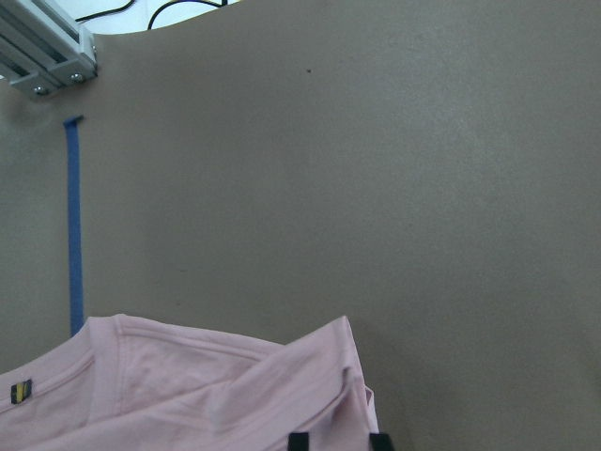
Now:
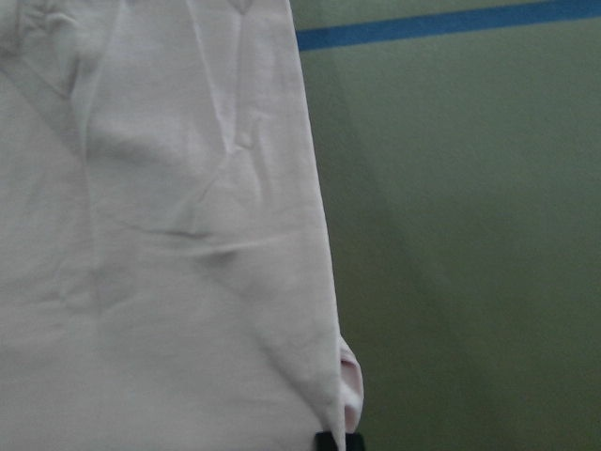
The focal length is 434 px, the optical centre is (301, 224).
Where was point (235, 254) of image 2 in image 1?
out of view
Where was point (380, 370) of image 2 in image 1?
out of view
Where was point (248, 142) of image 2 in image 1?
out of view
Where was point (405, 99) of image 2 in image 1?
out of view
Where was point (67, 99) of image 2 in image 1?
out of view
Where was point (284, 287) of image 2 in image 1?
out of view
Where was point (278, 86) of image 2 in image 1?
out of view
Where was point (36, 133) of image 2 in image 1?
out of view
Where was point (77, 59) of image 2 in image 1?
out of view
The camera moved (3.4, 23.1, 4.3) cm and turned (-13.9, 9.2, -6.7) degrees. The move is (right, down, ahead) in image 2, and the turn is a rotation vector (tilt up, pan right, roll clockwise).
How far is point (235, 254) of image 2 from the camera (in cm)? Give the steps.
Same point in image 1: out of view, so can't triangulate
Depth ≈ 19.0 cm
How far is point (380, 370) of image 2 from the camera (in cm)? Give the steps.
Same point in image 1: out of view, so can't triangulate
Depth ≈ 19.4 cm
